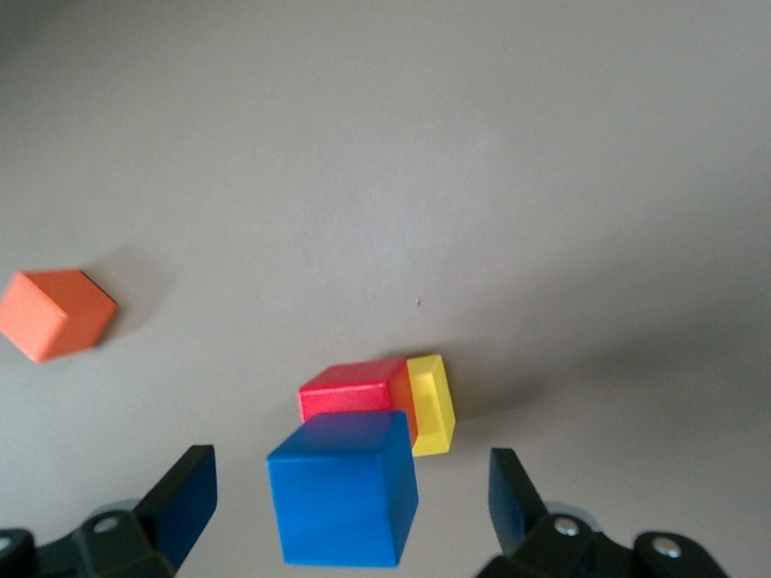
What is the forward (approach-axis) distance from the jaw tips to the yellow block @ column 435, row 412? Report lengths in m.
Looking down the gripper's axis, the fingertips are behind the yellow block @ column 435, row 412 by 0.108 m.

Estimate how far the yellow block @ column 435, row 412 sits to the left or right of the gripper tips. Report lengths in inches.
The TCP must translate sideways to align with the yellow block @ column 435, row 412, by 1.6 in to the right.

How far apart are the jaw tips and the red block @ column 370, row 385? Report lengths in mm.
The gap from the gripper tips to the red block @ column 370, row 385 is around 67 mm.

